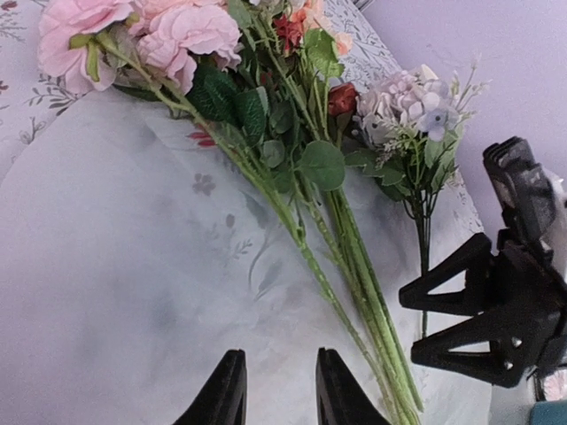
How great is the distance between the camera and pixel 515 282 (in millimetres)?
144

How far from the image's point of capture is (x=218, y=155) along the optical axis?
0.682 ft

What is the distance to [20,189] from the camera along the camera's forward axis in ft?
0.394

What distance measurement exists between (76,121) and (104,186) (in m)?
0.048

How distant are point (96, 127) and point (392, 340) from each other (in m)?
0.277

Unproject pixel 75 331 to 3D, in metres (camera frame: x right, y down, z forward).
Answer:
(-0.100, 0.060, 0.115)

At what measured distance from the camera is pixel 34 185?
0.412ft

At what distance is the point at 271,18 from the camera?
0.760ft

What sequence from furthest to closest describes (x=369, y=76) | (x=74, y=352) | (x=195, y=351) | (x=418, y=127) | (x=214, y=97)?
(x=369, y=76)
(x=418, y=127)
(x=214, y=97)
(x=195, y=351)
(x=74, y=352)

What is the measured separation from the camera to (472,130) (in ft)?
1.808

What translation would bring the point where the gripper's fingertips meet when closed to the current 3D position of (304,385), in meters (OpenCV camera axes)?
(0.015, 0.065, 0.082)

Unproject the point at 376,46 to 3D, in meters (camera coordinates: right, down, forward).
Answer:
(0.193, -0.330, 0.533)

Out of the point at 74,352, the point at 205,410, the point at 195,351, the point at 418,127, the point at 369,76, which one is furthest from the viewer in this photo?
the point at 369,76

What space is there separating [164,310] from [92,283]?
0.134 feet

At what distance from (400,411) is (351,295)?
0.402 feet

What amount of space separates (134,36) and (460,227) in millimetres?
491

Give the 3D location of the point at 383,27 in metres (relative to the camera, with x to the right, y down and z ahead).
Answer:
(0.254, -0.449, 0.629)

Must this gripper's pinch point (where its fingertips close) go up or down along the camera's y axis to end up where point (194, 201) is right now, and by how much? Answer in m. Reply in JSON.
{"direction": "up", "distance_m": 0.056}

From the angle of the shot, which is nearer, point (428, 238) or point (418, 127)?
point (418, 127)

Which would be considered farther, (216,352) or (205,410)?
(216,352)

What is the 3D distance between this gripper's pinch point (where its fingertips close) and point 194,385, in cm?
7.8

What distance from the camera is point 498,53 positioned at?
18.03 inches

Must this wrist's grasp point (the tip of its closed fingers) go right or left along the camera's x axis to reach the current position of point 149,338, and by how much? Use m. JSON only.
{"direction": "left", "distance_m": 0.068}

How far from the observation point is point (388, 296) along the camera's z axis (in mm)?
255

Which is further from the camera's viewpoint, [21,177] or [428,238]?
[428,238]

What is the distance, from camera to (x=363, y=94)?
261 millimetres

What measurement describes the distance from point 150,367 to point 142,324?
0.074ft
